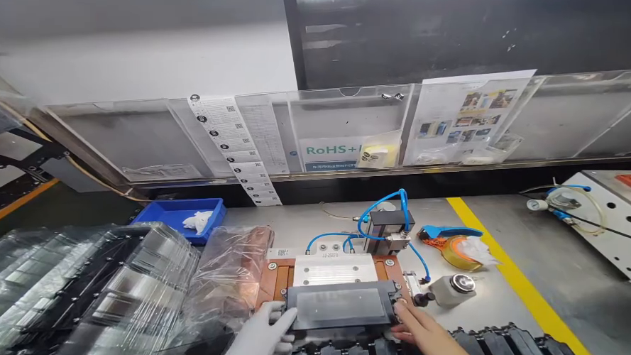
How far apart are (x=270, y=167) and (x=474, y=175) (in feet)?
5.151

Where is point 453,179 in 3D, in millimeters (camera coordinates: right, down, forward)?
(977, 21, 1567)

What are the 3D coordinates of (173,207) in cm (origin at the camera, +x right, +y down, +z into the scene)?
(-50.5, 13.9, 81.5)

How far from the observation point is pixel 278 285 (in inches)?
19.01

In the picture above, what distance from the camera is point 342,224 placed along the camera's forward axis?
72.6 centimetres

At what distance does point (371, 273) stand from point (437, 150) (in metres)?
0.416

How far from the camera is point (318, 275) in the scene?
0.470 metres

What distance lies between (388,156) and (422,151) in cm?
10.0

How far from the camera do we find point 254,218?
2.523 ft

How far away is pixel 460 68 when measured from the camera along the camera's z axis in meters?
0.430

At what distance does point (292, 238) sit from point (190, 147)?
43.6 cm

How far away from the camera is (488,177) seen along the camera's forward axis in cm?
156.4

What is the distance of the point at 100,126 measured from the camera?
520 millimetres

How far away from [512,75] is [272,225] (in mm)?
760

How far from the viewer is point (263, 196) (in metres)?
0.743

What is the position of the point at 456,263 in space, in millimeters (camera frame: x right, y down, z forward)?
(354, 285, 567)

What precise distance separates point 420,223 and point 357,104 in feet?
1.669

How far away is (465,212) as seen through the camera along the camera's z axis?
2.400 feet
